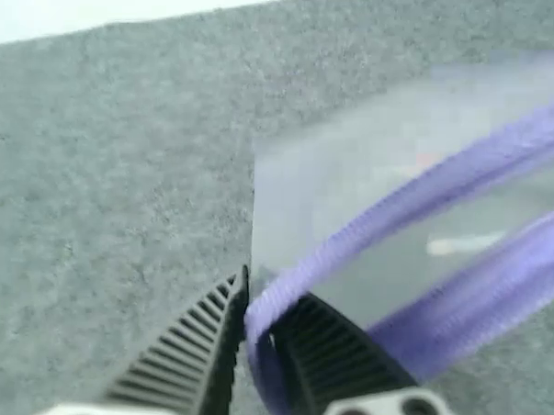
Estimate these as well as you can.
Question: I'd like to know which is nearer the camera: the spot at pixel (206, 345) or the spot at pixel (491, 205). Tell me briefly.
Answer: Should be the spot at pixel (206, 345).

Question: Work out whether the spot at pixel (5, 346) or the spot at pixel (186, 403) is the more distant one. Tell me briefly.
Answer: The more distant is the spot at pixel (5, 346).

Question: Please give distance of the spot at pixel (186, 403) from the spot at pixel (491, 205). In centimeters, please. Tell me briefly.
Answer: About 25.3 cm, straight-line.

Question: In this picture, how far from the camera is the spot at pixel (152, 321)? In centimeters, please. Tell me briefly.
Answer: I'd estimate 28.2 cm.

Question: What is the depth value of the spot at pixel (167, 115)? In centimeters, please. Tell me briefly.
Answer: 36.8 cm.

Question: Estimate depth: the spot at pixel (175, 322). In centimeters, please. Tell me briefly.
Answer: Maybe 10.1 cm.

